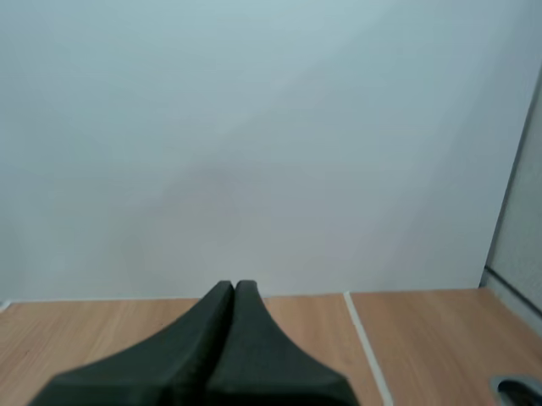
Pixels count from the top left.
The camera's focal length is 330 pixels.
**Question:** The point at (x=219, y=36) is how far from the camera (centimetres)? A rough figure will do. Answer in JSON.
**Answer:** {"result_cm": 44}

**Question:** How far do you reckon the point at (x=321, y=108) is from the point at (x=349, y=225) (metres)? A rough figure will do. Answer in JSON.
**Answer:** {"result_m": 0.20}

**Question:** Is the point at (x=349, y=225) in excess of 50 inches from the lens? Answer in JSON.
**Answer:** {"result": false}

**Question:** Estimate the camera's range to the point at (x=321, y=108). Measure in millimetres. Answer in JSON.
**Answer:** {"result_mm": 491}

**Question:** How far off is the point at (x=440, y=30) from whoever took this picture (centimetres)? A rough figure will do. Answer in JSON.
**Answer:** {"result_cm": 47}

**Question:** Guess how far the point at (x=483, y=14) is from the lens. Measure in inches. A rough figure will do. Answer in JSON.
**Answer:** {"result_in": 18}

